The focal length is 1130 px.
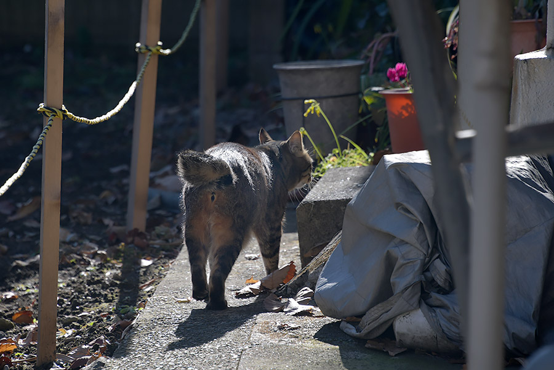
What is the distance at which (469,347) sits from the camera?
85.4 inches

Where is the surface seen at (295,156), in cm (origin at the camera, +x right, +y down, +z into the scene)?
(14, -21, 859)

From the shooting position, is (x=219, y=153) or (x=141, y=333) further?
(x=219, y=153)

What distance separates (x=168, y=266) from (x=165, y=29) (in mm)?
12304

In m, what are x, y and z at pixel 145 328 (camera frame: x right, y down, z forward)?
(-0.63, 0.69, 5.46)

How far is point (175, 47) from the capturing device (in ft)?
31.7

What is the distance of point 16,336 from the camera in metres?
6.35

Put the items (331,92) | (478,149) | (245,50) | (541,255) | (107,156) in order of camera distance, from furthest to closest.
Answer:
1. (245,50)
2. (107,156)
3. (331,92)
4. (541,255)
5. (478,149)

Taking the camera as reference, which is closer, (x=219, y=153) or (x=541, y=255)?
(x=541, y=255)

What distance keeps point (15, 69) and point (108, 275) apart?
39.1 ft

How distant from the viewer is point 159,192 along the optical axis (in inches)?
441

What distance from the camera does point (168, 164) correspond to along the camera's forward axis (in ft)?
42.5

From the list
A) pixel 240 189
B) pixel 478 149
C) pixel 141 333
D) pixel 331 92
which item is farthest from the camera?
pixel 331 92

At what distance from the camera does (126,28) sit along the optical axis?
67.2ft

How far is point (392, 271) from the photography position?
4594 mm

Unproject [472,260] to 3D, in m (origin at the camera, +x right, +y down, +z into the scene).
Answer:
(0.37, 0.14, 2.13)

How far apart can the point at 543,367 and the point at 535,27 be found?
6.32 meters

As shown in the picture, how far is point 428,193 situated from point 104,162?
916 cm

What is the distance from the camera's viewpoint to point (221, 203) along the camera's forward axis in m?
6.32

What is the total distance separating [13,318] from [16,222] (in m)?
3.61

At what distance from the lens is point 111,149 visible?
14.0 metres

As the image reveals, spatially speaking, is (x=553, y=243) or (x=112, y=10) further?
(x=112, y=10)

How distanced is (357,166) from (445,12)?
14.7 feet
